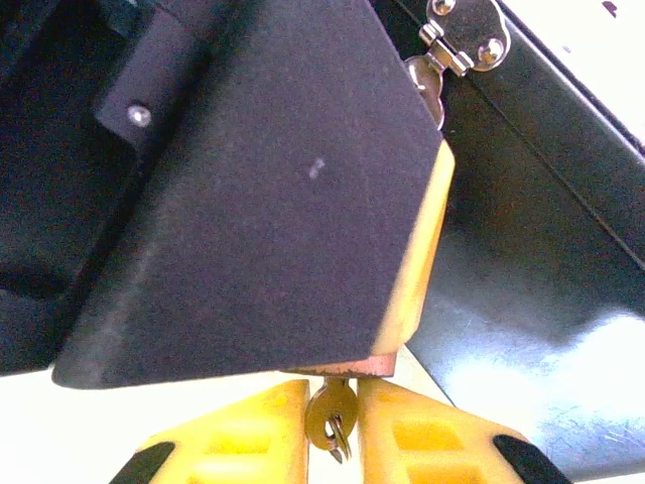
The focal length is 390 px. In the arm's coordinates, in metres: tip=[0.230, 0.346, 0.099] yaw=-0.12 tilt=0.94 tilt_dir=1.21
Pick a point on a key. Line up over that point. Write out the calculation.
Key: pixel (330, 411)
Going straight down, the gripper lands at: (332, 396)
Error right in the image ~ -0.003 m
Error up in the image ~ -0.004 m
Image right, in the arm's axes = (cos(yaw), sin(yaw)) = (cos(-0.12), sin(-0.12)) = (0.993, -0.120)
Image up, in the arm's axes = (-sin(yaw), cos(yaw)) = (0.120, 0.993)
Move = error right * image right + error up * image up = -0.003 * (0.993, -0.120) + (-0.004) * (0.120, 0.993) = (-0.003, -0.004) m
Goal = tip + move = (0.230, 0.346) + (-0.003, -0.004) = (0.227, 0.342) m
Distance to move = sqrt((-0.003)**2 + (-0.004)**2) = 0.005 m
Lined up already (within 0.02 m)? 0.005 < 0.02, so yes
